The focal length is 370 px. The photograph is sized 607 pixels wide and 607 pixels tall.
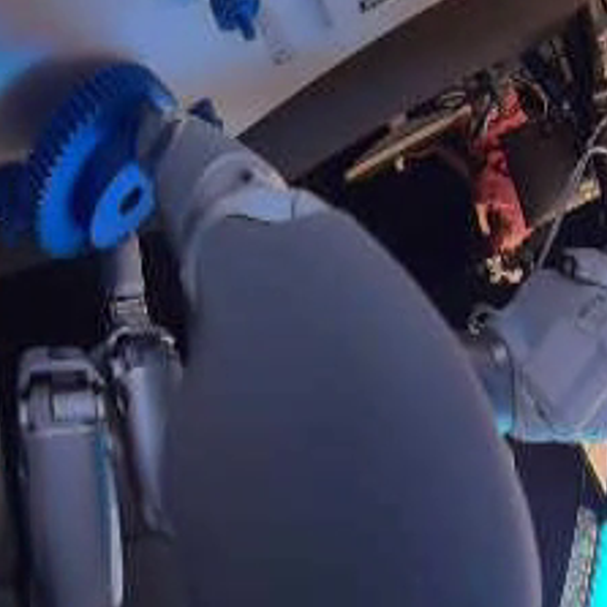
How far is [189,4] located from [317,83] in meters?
0.154

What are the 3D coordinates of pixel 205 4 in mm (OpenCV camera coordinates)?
(-28, -78, 101)

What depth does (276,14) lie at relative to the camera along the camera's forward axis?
5.14 inches

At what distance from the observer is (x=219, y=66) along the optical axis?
5.72 inches

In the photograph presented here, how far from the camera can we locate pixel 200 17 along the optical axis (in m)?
0.106

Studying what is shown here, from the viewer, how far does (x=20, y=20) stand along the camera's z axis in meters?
0.058

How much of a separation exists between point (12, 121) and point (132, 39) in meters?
0.044

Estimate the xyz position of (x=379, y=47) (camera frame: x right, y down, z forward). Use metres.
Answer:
(0.057, -0.137, 0.230)

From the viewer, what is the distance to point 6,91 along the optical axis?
0.242ft

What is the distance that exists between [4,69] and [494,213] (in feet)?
5.823

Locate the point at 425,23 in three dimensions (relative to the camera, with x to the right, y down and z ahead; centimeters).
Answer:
(8.9, -14.8, 21.9)

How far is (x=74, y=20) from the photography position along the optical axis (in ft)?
0.235

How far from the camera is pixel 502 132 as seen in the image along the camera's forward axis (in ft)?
4.529

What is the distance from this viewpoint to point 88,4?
70 millimetres

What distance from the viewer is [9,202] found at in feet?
0.332
